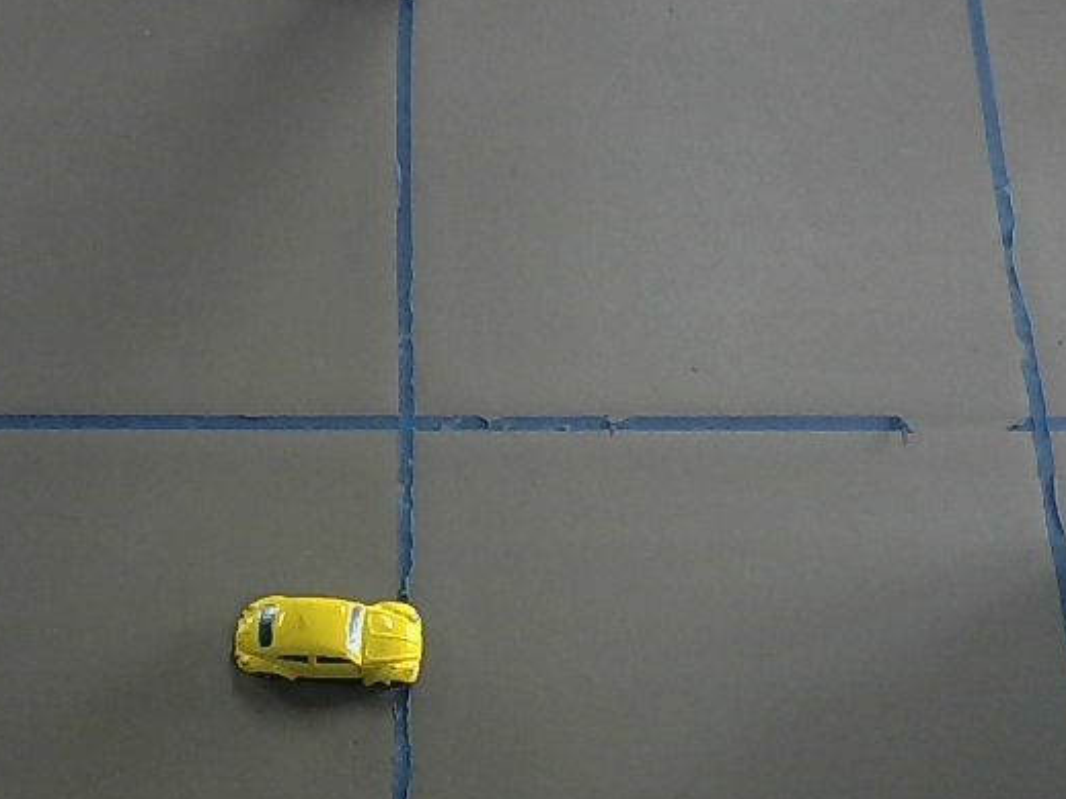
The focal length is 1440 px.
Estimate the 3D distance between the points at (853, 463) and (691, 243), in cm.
18.2
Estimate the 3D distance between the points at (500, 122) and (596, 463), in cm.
26.3
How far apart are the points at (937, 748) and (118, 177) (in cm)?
63.7
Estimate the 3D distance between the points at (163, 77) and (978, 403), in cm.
58.5
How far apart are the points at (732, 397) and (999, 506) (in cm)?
17.6
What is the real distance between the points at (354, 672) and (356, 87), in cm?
42.2
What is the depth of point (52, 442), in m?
0.893
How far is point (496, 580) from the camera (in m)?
0.861
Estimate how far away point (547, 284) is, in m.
0.933
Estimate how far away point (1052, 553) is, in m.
0.867
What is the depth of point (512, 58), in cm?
99.8
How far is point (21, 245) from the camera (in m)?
0.939
